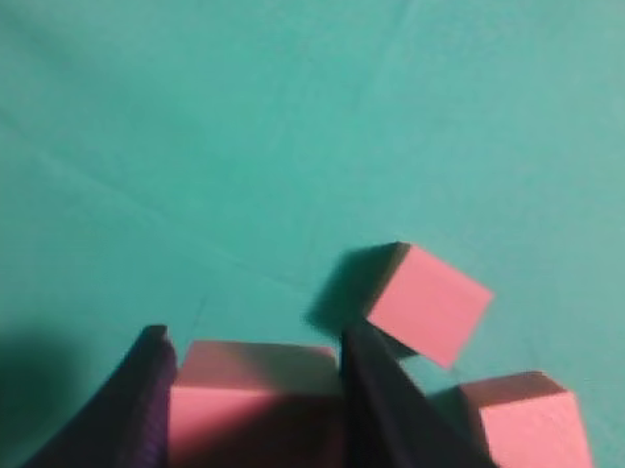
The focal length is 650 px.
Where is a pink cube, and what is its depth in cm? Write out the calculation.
Pixel: (525, 417)
Edges: (485, 447), (581, 423)
Apparent size = sqrt((581 - 485)^2 + (447 - 423)^2) = 99 px
Actual size ≈ 3.1 cm
Distance = focal length * actual size / apparent size = 650 * 3.1 / 99 = 20.4 cm
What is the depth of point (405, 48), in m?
0.25
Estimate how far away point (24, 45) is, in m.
0.26
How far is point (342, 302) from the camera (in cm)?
24.6
